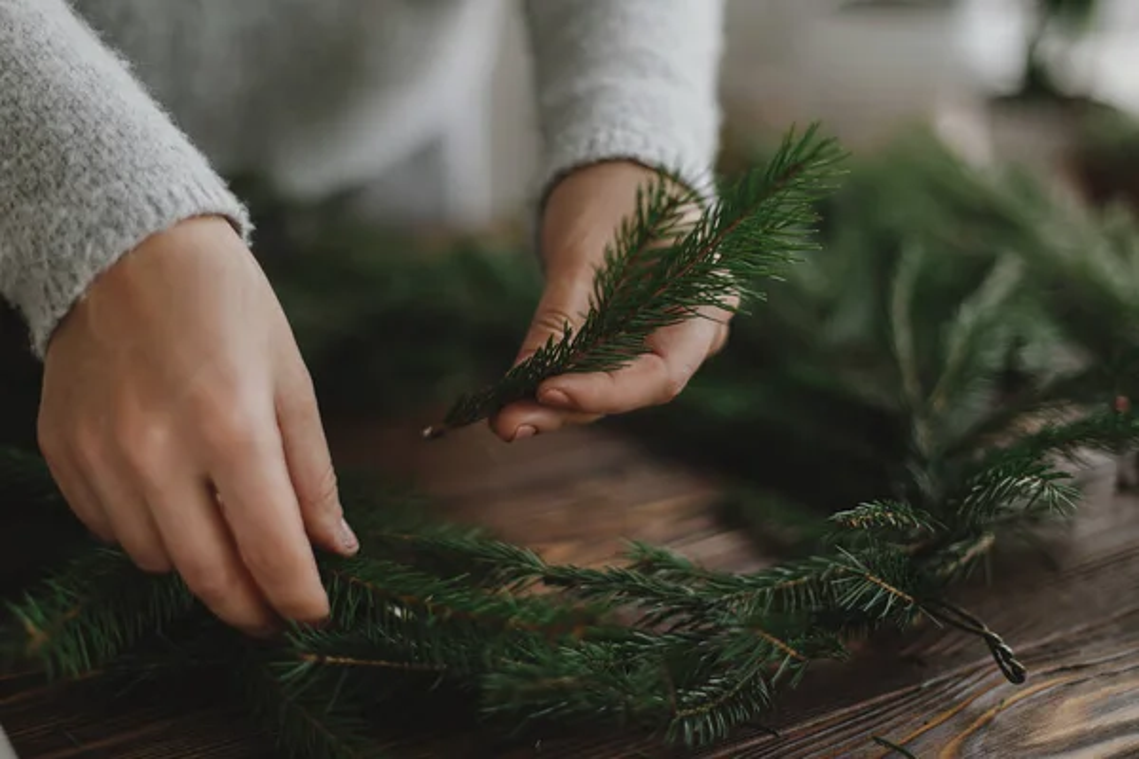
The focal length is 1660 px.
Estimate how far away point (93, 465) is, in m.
0.582
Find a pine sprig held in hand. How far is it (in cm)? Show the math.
Location: (678, 266)
Edge pixels: (428, 437), (841, 152)
Apparent size = √((841 - 428)² + (437 - 152)²) = 502 px
Actual size ≈ 19.0 cm
Depth = focal length · actual size / apparent size = 1660 · 19.0 / 502 = 62.8 cm
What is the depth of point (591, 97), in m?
0.760
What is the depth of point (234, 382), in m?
0.565
